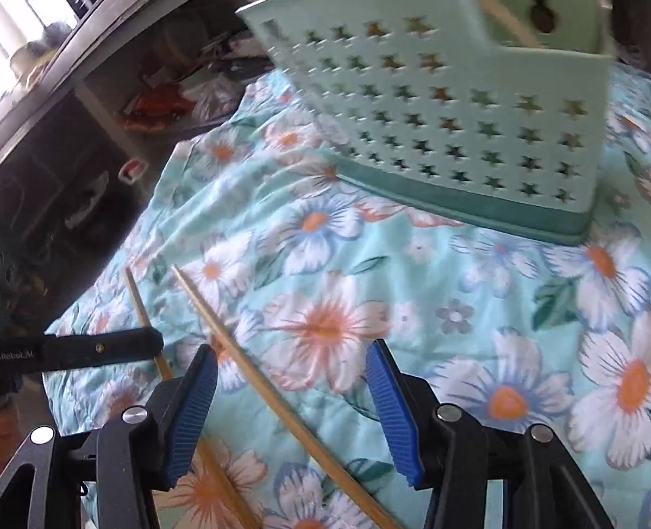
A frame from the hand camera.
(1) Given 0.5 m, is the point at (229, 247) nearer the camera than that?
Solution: yes
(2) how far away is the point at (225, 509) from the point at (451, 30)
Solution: 0.226 m
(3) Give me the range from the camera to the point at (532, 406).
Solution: 0.112 m
